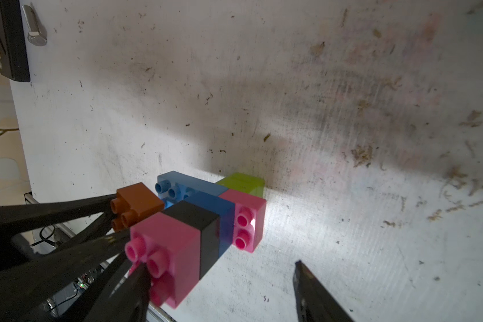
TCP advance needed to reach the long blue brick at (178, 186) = 78 millimetres
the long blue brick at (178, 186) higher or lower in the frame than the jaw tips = higher
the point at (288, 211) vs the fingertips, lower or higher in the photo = higher
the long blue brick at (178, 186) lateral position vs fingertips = left by 39 millimetres
